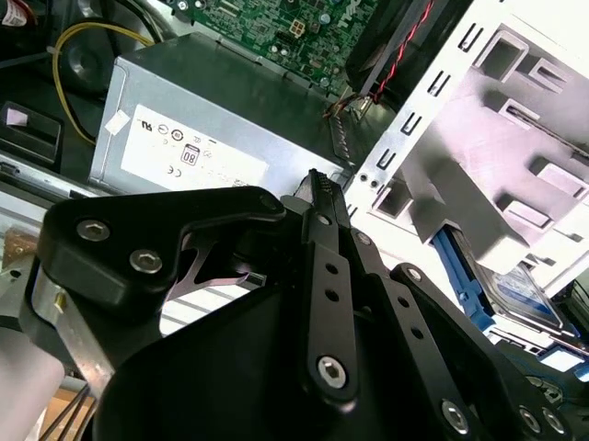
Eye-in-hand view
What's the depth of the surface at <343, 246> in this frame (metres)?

approximately 0.126 m

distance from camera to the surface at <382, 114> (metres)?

approximately 0.257 m

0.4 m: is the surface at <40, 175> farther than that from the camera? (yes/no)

no

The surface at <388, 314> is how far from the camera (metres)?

approximately 0.090 m

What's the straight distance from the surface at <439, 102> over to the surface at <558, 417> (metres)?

approximately 0.137 m

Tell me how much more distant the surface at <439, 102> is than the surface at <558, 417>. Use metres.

approximately 0.092 m

